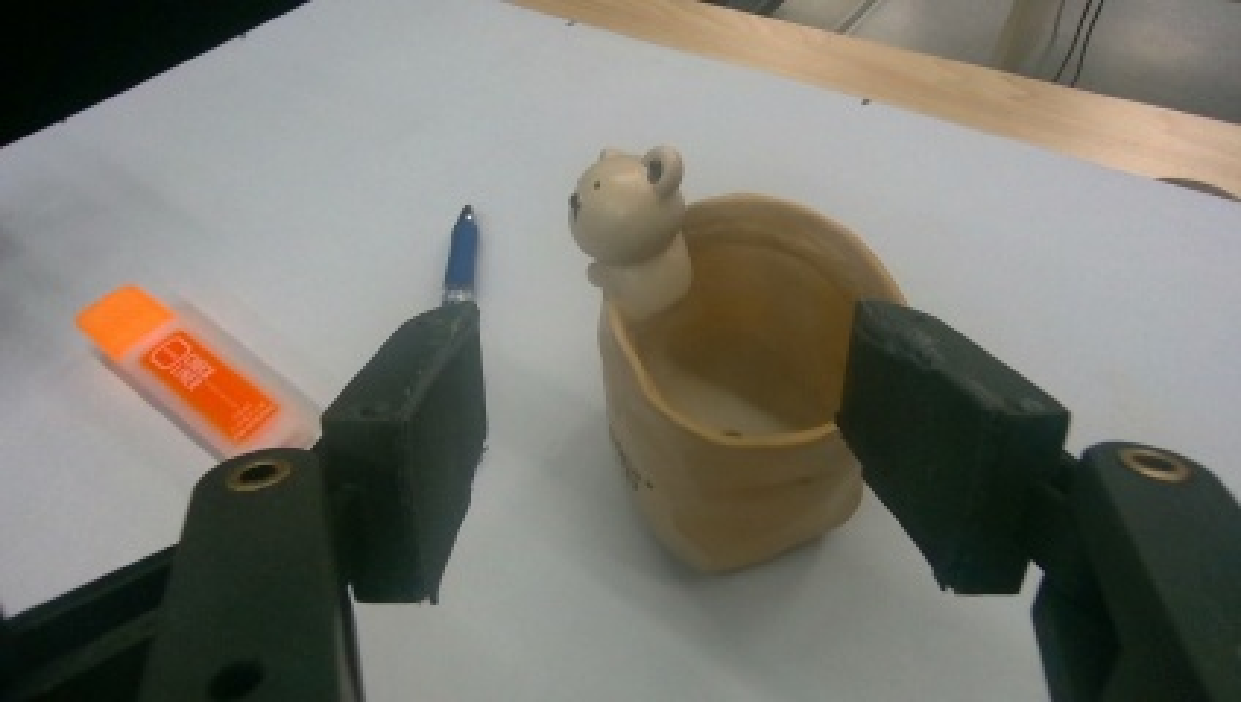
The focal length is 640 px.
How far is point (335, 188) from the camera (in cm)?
32.0
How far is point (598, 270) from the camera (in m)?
0.15
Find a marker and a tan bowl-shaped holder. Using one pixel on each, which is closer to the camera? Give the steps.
Marker: pixel (463, 250), depth ≈ 26.8 cm
Tan bowl-shaped holder: pixel (727, 370), depth ≈ 21.8 cm
Compare the depths: 21.8 < 26.8
Answer: tan bowl-shaped holder
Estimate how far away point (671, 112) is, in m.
0.34
